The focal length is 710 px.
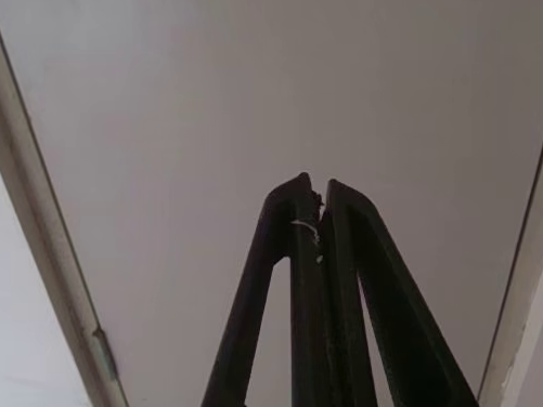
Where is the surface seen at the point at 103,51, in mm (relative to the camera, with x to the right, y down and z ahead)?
(-153, -139, 648)

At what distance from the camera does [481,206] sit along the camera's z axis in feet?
2.400

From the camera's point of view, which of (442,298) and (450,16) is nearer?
(450,16)

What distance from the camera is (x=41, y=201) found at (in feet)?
2.548

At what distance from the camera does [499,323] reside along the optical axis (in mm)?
851

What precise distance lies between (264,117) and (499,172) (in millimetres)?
238

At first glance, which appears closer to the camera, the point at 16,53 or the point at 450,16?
the point at 450,16

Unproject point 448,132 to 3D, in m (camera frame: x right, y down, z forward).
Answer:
(0.168, -0.068, 0.677)

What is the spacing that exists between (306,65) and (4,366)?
0.608 meters

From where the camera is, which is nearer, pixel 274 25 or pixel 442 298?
pixel 274 25

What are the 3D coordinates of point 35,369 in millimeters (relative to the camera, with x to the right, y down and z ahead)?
(-320, 225, 944)

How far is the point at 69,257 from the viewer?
832mm

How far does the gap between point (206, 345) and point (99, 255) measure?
194mm

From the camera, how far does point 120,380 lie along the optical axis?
994 mm

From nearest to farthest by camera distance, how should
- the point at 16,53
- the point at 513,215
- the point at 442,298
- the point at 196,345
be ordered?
the point at 16,53, the point at 513,215, the point at 442,298, the point at 196,345

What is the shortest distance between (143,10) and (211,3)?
6.1 centimetres

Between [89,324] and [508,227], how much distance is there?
0.530 metres

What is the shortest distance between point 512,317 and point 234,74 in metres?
0.449

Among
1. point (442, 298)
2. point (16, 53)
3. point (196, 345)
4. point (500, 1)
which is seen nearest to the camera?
point (500, 1)

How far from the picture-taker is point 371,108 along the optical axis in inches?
26.23

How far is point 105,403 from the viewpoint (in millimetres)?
1021

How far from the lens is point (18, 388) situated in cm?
97.7

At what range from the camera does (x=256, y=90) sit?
66.1cm
